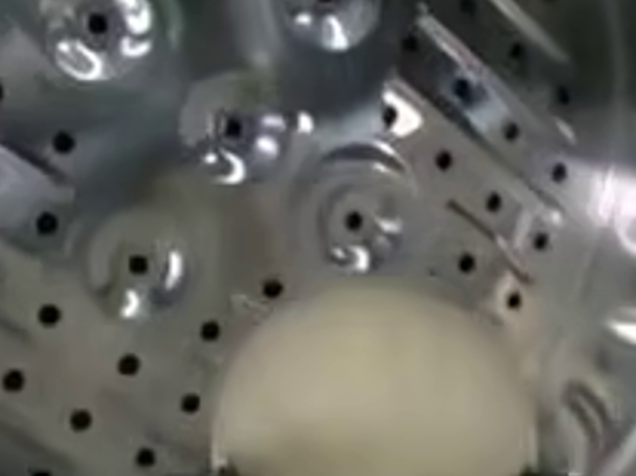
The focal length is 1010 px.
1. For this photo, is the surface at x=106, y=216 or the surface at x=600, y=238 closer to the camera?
The surface at x=106, y=216, I think.
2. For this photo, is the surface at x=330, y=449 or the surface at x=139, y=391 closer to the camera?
The surface at x=330, y=449, I think.
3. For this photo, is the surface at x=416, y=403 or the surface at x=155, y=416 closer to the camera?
The surface at x=416, y=403, I think.
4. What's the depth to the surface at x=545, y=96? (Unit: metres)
Maybe 0.351 m.
